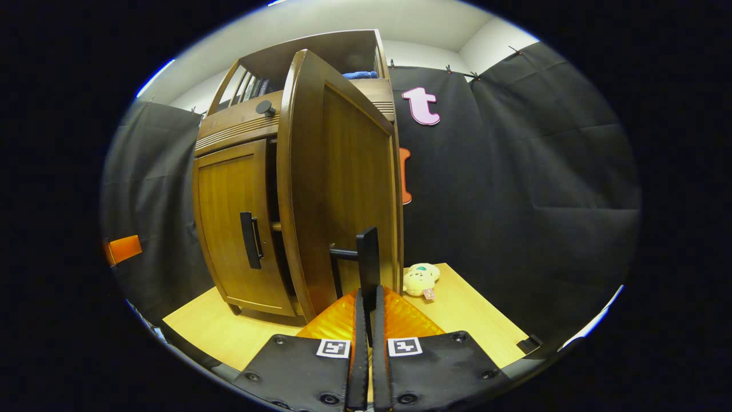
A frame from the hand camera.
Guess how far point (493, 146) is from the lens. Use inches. 32.3 in
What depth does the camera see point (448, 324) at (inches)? 16.9 in
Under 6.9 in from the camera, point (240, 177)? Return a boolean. false
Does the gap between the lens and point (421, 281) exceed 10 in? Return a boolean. true
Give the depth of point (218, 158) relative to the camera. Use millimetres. 343 mm
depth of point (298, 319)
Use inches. 19.6 in
